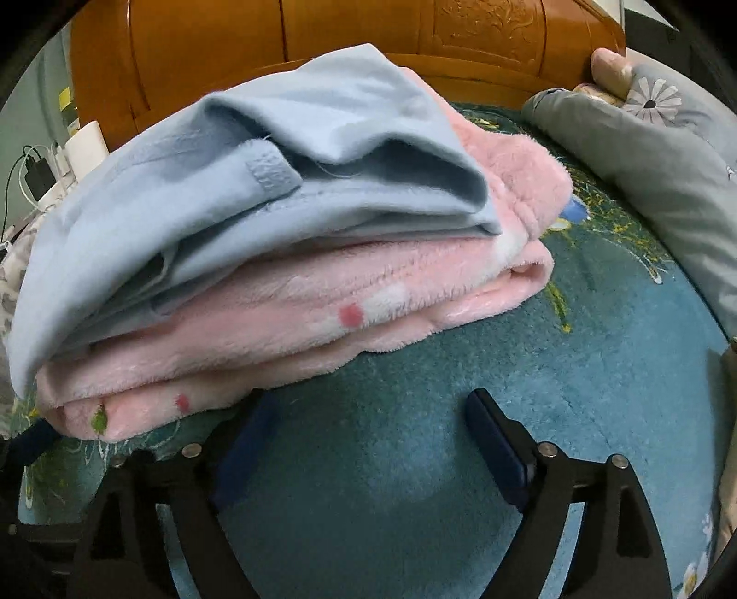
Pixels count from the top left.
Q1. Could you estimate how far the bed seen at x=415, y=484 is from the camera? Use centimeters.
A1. approx. 8.6 cm

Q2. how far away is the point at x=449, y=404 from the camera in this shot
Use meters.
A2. approx. 0.104 m

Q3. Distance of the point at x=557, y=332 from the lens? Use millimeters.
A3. approx. 121 mm

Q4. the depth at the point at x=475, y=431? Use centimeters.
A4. approx. 9.1 cm

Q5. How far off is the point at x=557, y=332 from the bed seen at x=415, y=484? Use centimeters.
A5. approx. 10.2 cm

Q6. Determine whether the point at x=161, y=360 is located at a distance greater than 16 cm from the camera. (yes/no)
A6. no

